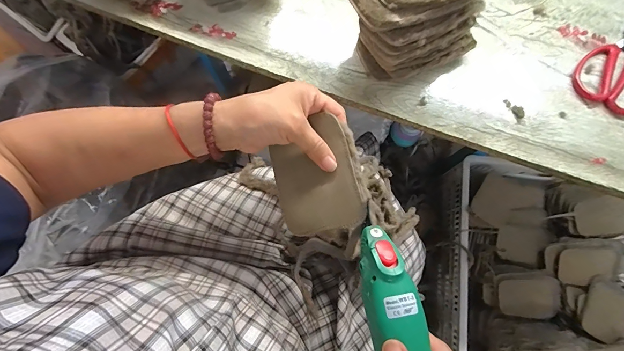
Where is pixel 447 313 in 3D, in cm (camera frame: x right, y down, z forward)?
(34.5, 35.2, 78.6)

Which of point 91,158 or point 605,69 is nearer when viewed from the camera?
point 91,158

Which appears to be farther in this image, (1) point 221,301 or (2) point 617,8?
(2) point 617,8

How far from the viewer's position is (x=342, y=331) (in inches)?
15.28

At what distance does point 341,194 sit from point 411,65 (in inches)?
9.00

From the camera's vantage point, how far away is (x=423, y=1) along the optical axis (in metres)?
0.348

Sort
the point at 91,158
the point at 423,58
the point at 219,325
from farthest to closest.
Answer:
the point at 423,58, the point at 91,158, the point at 219,325

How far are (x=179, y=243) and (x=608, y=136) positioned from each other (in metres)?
0.581

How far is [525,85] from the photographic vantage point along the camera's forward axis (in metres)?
0.452

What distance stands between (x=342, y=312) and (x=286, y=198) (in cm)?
18.0

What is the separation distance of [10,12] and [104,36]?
33.9 cm

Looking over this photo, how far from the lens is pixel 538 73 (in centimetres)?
45.8

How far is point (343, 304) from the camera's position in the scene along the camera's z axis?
0.399m

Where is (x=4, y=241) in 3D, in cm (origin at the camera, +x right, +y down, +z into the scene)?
(-21.0, 4.5, 20.9)

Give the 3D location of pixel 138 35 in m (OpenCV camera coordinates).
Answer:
(-0.479, -0.383, 0.872)

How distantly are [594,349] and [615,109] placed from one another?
0.566 metres

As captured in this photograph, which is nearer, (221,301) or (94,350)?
(94,350)

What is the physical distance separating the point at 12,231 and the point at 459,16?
1.551 ft

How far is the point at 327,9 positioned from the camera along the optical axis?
0.490 metres

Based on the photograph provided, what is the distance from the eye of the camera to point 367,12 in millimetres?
357

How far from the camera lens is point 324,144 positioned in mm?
292

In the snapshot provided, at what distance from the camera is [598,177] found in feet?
1.357

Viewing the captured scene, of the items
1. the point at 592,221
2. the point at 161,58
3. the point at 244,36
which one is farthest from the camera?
the point at 161,58
